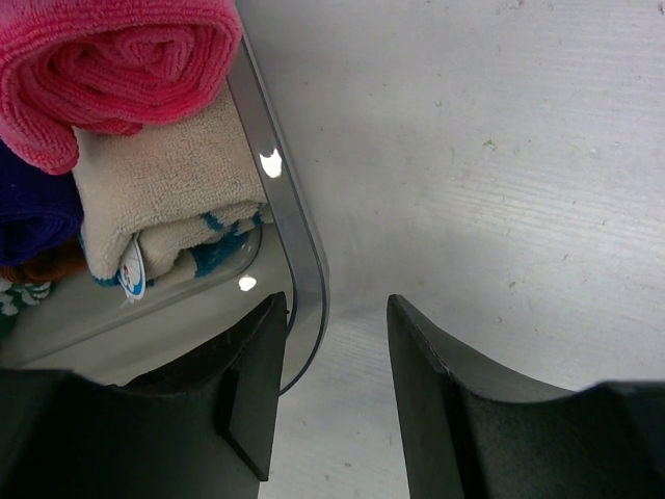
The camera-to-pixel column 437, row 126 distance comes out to 20.7 cm.
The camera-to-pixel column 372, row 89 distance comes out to 21.7 cm.
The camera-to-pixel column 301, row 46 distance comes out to 22.8 cm.
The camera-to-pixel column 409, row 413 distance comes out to 10.7 cm.
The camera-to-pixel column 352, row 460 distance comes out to 22.7 cm.
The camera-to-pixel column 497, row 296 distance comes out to 20.1 cm.
